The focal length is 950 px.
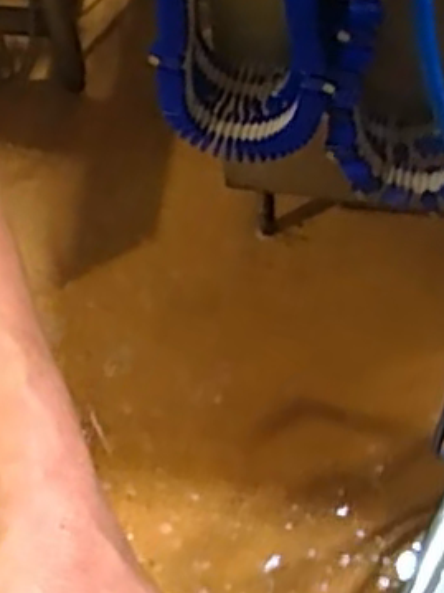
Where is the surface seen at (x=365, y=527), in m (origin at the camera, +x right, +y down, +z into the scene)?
(0.194, 0.309, 1.342)

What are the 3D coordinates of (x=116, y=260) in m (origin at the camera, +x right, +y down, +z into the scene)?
(-0.169, -0.059, 1.525)

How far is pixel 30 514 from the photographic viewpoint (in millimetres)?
316

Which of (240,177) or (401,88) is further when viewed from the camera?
(240,177)

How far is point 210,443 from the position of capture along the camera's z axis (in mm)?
1407

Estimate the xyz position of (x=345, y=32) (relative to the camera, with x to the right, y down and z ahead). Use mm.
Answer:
(109, -231, 813)

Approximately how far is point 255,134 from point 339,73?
166 mm

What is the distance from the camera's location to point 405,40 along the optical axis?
0.93 metres

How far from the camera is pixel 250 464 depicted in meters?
1.39

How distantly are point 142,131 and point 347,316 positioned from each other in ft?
1.50

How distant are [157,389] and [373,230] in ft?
1.35

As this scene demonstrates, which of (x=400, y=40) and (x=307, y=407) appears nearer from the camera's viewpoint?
(x=400, y=40)

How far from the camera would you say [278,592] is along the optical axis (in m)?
1.29

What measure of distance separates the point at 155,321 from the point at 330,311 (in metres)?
0.27

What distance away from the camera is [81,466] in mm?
331

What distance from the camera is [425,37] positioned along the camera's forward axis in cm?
55.7

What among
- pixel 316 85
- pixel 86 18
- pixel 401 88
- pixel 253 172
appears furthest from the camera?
pixel 86 18

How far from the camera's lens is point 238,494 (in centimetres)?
135.8

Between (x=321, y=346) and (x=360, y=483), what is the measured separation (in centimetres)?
21.1

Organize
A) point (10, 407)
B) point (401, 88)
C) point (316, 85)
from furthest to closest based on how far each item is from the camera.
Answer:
1. point (401, 88)
2. point (316, 85)
3. point (10, 407)

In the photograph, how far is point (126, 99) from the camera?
5.227 ft

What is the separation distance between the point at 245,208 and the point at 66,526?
121.4 centimetres

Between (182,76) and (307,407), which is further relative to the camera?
(307,407)
